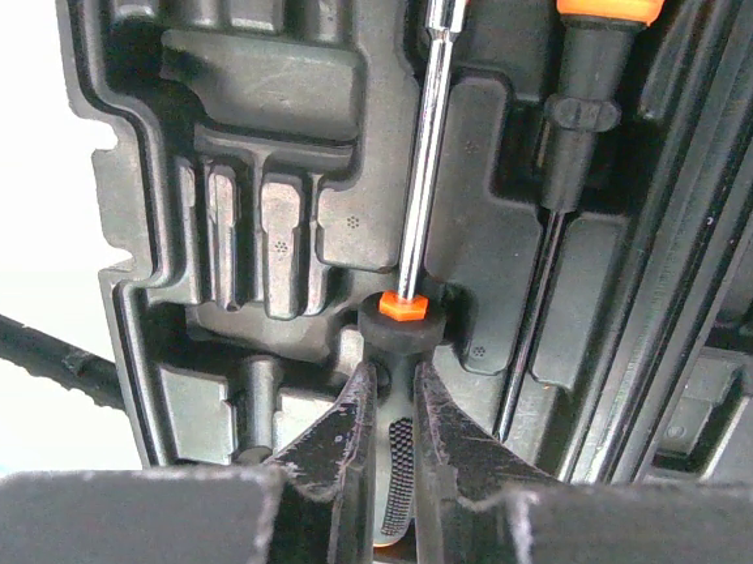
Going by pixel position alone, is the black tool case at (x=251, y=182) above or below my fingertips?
above
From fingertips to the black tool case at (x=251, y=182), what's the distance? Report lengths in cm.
around 7 cm
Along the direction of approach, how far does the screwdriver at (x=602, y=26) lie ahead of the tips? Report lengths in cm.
around 3 cm
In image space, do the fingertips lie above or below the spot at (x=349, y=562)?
above
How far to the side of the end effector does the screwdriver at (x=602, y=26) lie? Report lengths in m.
0.04 m right
